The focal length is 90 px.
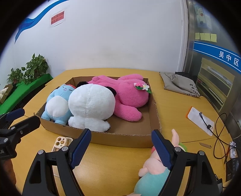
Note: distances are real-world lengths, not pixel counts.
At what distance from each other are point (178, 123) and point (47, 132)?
0.546 metres

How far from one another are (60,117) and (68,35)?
97.1cm

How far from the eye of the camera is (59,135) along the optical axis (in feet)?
0.912

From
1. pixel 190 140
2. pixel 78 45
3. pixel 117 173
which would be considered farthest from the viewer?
pixel 78 45

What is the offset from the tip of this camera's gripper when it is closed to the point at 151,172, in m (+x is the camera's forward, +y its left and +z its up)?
(0.005, -0.058, -0.092)

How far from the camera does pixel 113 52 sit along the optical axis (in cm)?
80.8

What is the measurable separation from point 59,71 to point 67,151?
1274 millimetres

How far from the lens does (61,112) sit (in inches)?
10.89

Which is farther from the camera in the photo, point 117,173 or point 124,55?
point 124,55

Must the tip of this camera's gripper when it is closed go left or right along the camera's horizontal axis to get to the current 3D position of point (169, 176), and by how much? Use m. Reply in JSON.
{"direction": "right", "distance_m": 0.033}

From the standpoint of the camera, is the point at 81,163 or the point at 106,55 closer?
the point at 81,163

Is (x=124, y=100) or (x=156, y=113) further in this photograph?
(x=124, y=100)

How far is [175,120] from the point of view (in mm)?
349

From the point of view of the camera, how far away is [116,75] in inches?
28.52

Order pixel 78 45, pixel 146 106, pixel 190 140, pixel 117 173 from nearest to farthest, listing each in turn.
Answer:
pixel 117 173, pixel 190 140, pixel 146 106, pixel 78 45

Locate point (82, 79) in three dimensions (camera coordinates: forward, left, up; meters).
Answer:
(0.517, 0.236, 0.151)

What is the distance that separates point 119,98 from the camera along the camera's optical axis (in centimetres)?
36.4

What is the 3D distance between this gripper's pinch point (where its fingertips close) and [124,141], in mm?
117

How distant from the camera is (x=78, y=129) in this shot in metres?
0.217

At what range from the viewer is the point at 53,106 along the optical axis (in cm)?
26.9

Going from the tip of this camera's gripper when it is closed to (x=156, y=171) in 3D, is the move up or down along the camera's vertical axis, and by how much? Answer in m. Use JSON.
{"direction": "down", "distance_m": 0.088}

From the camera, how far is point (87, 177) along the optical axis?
0.180 meters

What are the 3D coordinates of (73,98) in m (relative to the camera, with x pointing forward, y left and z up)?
(0.250, 0.141, 0.016)

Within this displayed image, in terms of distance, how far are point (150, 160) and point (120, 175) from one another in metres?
0.103

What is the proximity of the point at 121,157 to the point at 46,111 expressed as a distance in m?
0.311

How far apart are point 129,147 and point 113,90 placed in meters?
0.200

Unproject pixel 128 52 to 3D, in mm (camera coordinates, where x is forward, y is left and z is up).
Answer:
(798, -77, 502)
